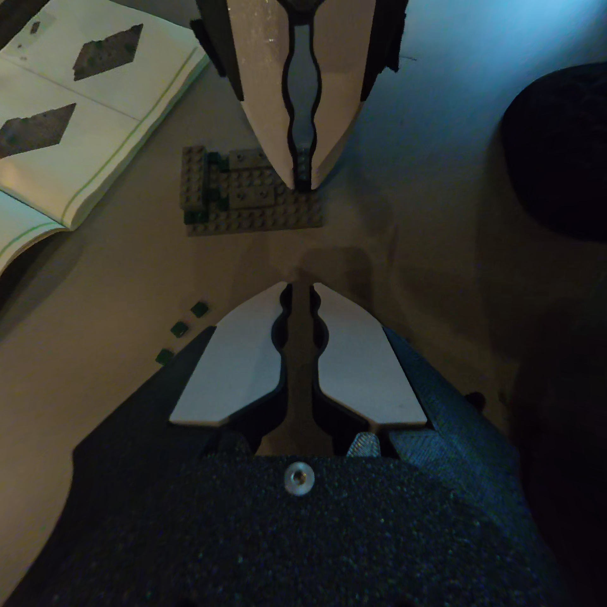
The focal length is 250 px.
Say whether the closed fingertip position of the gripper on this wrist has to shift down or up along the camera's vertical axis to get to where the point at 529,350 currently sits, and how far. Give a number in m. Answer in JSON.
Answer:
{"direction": "down", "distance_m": 0.037}

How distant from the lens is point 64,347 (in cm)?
16.9

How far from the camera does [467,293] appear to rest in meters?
0.163

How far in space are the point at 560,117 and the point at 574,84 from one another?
0.028m

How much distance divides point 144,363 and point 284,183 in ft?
0.504

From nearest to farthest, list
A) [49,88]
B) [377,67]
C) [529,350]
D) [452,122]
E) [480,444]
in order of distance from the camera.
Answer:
1. [480,444]
2. [377,67]
3. [529,350]
4. [452,122]
5. [49,88]

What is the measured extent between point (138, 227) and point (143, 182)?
0.038 m

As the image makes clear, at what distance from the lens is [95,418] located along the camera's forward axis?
15.9 centimetres

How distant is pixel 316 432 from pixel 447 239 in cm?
15.0

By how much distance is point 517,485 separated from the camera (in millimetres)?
52

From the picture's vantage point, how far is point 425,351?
157 mm

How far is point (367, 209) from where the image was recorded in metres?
0.179

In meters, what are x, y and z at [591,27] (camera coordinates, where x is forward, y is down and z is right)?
(0.202, -0.219, 0.229)

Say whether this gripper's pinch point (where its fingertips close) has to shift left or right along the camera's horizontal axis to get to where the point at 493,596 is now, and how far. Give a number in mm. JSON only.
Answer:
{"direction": "right", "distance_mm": 29}

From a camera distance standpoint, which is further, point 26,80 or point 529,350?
point 26,80

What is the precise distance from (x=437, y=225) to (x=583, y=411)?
0.403 ft

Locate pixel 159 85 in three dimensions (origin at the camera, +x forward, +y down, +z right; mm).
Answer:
(209, -179, -118)

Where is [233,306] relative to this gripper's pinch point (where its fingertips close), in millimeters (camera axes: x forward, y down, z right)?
(26, 11, -45)

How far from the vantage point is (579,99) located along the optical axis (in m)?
0.165

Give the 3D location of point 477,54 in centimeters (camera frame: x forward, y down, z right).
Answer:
(20.3, -19.8, 13.9)

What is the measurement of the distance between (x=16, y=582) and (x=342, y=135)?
0.308 metres

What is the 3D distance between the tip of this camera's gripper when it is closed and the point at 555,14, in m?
0.312

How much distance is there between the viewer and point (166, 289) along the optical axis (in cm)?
17.5

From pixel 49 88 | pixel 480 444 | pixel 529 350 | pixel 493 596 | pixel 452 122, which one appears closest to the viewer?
pixel 493 596

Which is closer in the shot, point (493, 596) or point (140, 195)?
point (493, 596)

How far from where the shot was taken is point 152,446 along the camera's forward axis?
5.8 centimetres

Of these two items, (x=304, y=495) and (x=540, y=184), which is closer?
(x=304, y=495)
